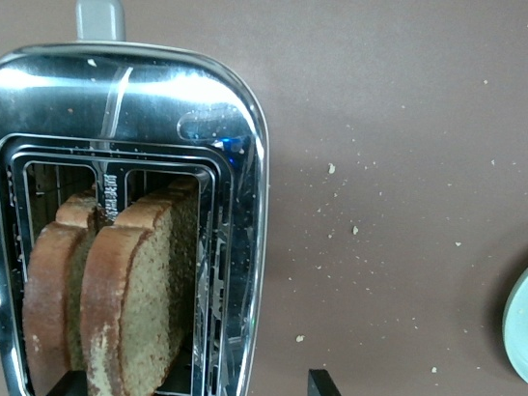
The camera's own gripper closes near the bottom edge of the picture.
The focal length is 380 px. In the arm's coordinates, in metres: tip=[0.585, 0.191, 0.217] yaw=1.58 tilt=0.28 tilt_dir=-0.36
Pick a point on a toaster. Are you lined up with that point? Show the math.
Toaster: pixel (124, 118)
Going straight down, the gripper lands at: (210, 323)
Offset right in the image ≈ -0.037 m
Offset up in the image ≈ 0.107 m
Image right, in the arm's axes = (cos(yaw), sin(yaw)) = (cos(1.58), sin(1.58)) = (-0.009, 1.000)
Image up, in the arm's axes = (-sin(yaw), cos(yaw)) = (-1.000, -0.009)
Move = offset right * image right + offset up * image up = -0.037 * (-0.009, 1.000) + 0.107 * (-1.000, -0.009) = (-0.107, -0.038) m
New position = tip + move = (0.585, 0.191) + (-0.107, -0.038) = (0.478, 0.153) m
Length of the move = sqrt((-0.107)^2 + (-0.038)^2) = 0.114 m
Lined up (within 0.02 m)? 0.114 >= 0.02, so no
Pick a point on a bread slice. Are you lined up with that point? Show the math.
Bread slice: pixel (138, 285)
Going straight down, the gripper lands at: (210, 323)
Offset right in the image ≈ -0.029 m
Offset up in the image ≈ 0.037 m
Image right, in the arm's axes = (cos(yaw), sin(yaw)) = (cos(1.58), sin(1.58)) = (-0.009, 1.000)
Image up, in the arm's axes = (-sin(yaw), cos(yaw)) = (-1.000, -0.009)
Move = offset right * image right + offset up * image up = -0.029 * (-0.009, 1.000) + 0.037 * (-1.000, -0.009) = (-0.037, -0.029) m
New position = tip + move = (0.585, 0.191) + (-0.037, -0.029) = (0.548, 0.162) m
Length of the move = sqrt((-0.037)^2 + (-0.029)^2) = 0.047 m
Lined up (within 0.02 m)? 0.047 >= 0.02, so no
